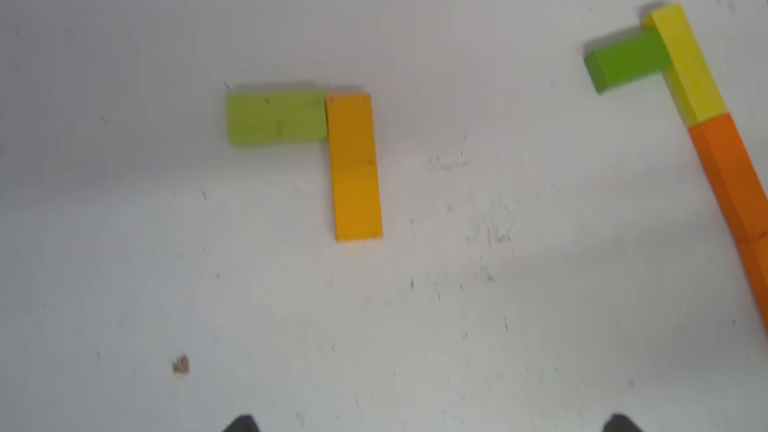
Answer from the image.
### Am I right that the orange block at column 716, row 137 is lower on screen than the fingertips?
No.

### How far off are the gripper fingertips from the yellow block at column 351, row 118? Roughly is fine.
I estimate 8 in.

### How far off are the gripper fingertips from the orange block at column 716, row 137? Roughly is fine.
I estimate 13 in.

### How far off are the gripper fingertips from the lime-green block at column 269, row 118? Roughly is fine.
I estimate 8 in.

